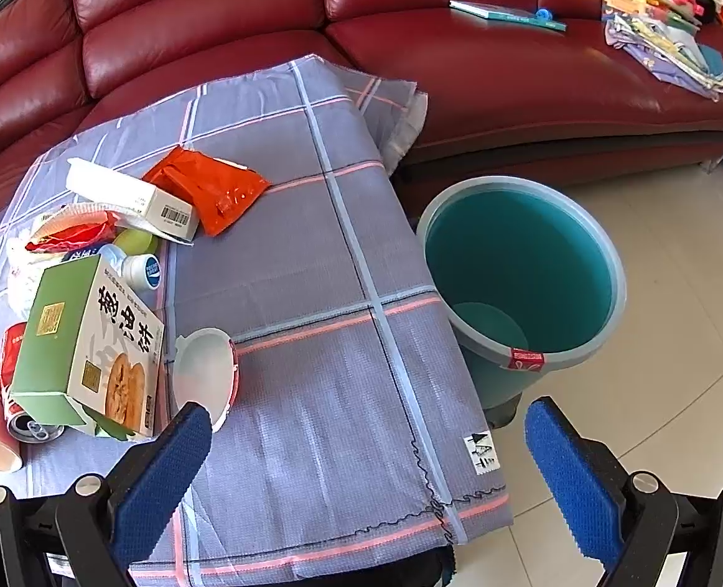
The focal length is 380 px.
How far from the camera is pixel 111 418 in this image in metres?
0.186

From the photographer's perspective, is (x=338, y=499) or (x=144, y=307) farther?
(x=144, y=307)

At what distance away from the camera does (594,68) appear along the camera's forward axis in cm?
65.4

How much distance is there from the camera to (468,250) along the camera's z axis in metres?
0.494

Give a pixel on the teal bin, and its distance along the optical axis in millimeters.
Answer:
[523,268], 508 millimeters

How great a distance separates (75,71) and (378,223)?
1.100 metres

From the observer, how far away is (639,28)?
2.108ft

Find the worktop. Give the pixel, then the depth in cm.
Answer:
[311, 393], 24.6 cm

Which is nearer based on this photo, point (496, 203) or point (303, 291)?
point (303, 291)

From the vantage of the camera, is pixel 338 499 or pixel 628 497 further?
pixel 338 499

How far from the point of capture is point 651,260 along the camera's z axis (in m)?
0.847

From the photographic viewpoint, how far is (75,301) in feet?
0.597

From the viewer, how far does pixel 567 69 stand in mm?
643

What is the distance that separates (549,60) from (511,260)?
53.2cm

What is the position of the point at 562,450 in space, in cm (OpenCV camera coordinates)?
(5.2, 4.1, 8.3)

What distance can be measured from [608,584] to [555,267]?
0.481 m

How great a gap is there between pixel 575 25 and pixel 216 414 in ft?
4.472

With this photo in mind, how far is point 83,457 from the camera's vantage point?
0.729ft

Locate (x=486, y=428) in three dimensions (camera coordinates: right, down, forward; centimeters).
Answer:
(8.0, 8.7, 22.5)
